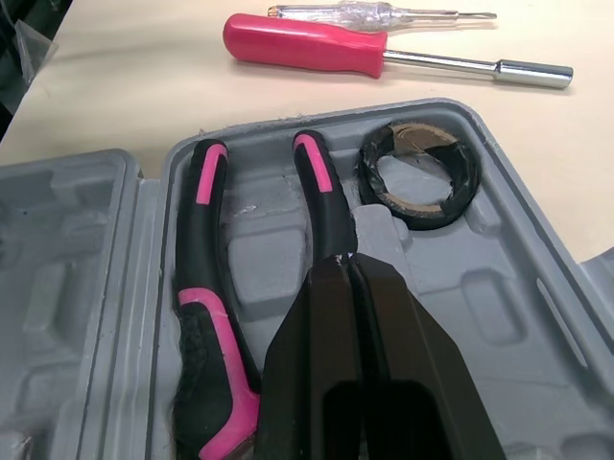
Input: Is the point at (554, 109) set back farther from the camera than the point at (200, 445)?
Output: yes
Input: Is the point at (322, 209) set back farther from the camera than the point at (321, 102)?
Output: no
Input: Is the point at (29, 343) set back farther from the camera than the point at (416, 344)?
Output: yes
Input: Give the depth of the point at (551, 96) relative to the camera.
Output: 18.3 centimeters
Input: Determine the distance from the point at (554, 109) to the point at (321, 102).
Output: 11.1 centimeters
